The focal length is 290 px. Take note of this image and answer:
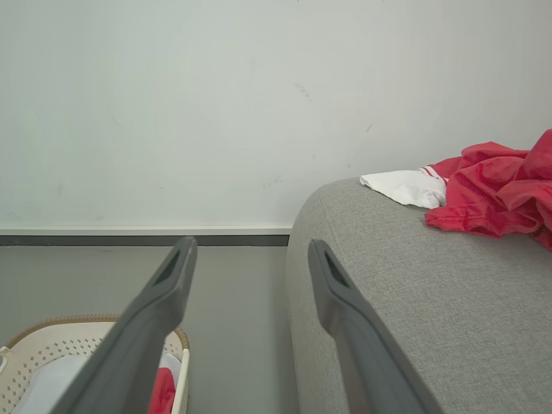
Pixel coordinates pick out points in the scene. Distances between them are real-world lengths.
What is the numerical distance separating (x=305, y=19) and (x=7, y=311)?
0.940 meters

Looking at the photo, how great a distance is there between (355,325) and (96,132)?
0.768 m

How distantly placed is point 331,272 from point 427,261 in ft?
0.812

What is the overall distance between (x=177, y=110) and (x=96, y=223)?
1.391ft

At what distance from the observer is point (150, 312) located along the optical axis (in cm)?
7.3

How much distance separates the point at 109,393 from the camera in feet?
0.173

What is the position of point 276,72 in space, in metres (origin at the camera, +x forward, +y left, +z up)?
(0.619, -0.001, 0.283)

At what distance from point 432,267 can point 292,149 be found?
0.480m

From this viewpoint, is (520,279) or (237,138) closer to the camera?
(520,279)

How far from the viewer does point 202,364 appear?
53.9 centimetres

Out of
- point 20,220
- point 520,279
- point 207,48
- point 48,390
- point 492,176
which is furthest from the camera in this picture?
point 20,220

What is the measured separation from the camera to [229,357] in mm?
557

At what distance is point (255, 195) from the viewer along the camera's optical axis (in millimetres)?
769

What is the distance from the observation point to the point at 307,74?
24.55 inches

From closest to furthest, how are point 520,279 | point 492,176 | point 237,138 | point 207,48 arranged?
1. point 520,279
2. point 492,176
3. point 207,48
4. point 237,138

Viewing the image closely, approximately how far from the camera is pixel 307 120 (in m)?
0.674

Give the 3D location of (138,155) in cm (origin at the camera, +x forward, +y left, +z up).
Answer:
(69.6, 34.2, 12.9)

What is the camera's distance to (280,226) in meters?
0.825

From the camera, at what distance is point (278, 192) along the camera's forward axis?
2.516ft

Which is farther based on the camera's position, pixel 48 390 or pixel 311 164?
pixel 311 164

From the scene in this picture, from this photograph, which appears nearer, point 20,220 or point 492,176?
point 492,176

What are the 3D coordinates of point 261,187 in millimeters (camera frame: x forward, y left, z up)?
(757, 39, 53)

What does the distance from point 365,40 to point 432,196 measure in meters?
0.394
